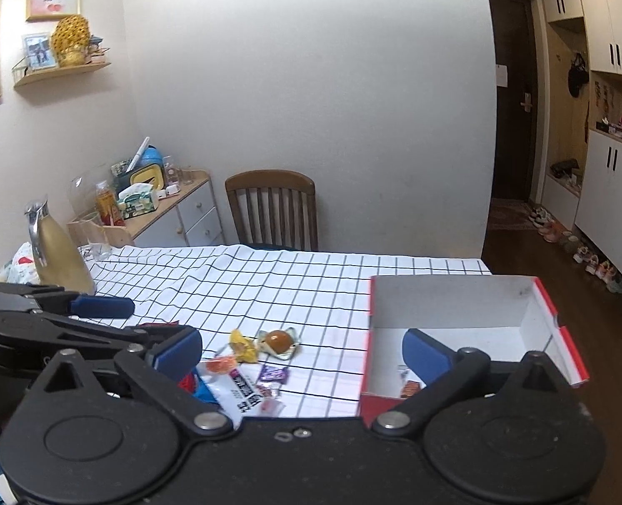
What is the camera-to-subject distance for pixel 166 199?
1126mm

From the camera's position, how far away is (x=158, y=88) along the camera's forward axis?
3.784 feet

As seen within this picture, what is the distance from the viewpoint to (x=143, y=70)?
1.11 metres

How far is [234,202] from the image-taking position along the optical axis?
4.466 feet

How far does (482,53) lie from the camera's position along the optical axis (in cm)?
87.5

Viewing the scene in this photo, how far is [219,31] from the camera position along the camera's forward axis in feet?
3.29

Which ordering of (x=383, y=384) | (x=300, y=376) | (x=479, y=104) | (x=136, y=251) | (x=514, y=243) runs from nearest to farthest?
(x=383, y=384) < (x=300, y=376) < (x=136, y=251) < (x=479, y=104) < (x=514, y=243)

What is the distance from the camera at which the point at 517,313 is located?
42.1 cm

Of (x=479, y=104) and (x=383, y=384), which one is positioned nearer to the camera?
(x=383, y=384)

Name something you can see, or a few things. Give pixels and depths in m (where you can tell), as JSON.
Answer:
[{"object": "purple candy", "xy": [273, 374], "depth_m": 0.418}, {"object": "gold jug", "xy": [60, 259], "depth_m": 0.551}, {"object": "cluttered side cabinet", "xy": [177, 221], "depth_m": 1.105}, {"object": "box", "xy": [468, 304], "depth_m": 0.434}, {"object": "wooden chair", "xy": [273, 209], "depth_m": 1.347}, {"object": "glass", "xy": [96, 236]}]

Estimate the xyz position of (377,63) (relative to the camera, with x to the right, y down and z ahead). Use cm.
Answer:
(25.4, -71.3, 99.6)

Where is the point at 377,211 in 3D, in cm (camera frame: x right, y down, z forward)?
(28.4, -17.5, 130.6)

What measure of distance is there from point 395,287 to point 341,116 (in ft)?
2.96

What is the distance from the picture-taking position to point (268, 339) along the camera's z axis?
458 mm

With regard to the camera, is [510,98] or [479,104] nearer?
[479,104]

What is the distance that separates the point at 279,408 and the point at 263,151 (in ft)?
3.60

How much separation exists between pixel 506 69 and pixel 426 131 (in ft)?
6.20

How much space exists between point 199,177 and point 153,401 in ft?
4.60
